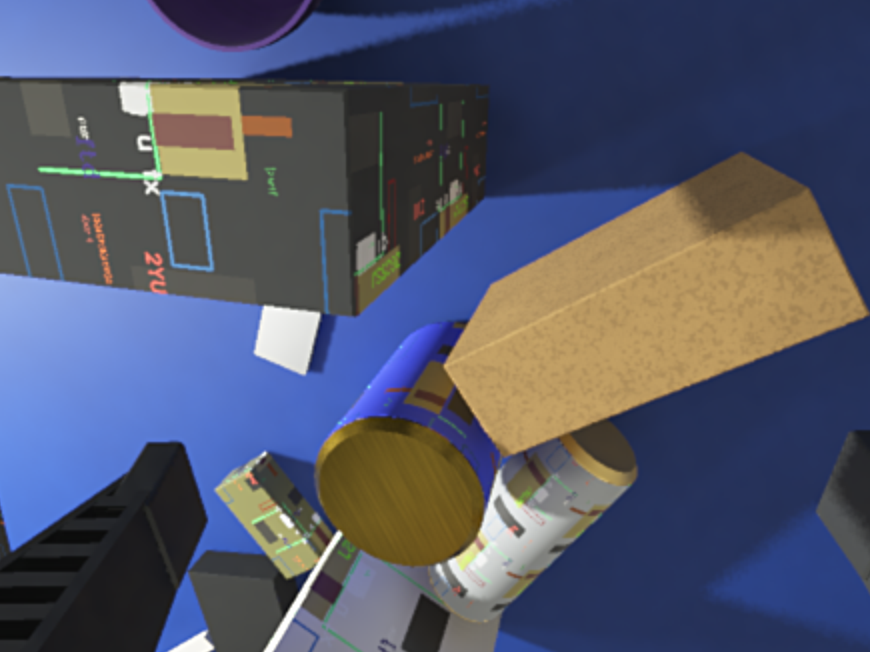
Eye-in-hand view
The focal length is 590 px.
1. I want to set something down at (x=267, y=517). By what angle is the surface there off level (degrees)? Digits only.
0
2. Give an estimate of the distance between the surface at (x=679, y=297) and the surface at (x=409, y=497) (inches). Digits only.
5.1
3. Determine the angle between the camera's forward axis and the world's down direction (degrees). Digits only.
27
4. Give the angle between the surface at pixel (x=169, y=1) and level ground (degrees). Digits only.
76
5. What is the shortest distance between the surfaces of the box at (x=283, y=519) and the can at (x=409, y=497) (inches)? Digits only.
4.3
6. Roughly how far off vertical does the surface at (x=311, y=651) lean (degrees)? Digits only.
0
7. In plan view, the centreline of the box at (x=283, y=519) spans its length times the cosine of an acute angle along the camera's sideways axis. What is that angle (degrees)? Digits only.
54
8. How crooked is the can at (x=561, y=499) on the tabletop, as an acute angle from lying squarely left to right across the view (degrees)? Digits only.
59
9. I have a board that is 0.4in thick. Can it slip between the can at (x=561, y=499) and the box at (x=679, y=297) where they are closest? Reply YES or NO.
YES
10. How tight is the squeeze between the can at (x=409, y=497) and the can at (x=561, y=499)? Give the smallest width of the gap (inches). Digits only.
0.4
